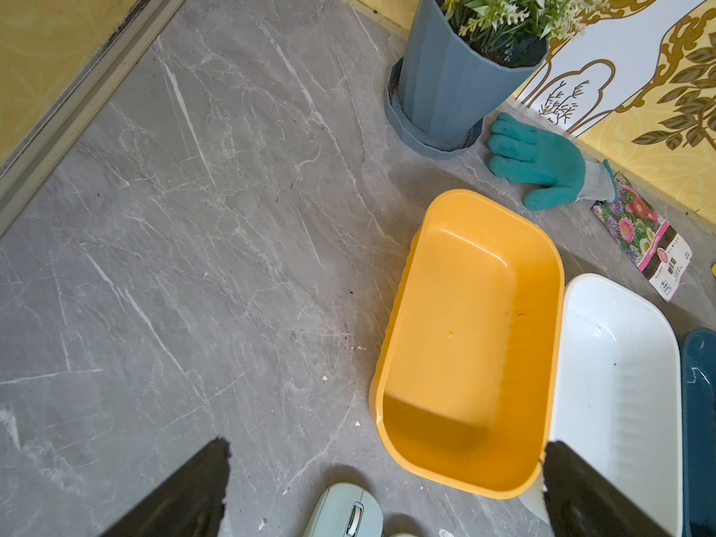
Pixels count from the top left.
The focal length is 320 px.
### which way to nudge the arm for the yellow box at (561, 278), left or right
That's right.

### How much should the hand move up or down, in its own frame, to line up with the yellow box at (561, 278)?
The gripper should go 6.0 centimetres down.

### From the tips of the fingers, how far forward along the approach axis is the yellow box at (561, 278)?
23.0 centimetres along the approach axis.

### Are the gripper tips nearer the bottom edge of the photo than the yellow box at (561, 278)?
Yes.

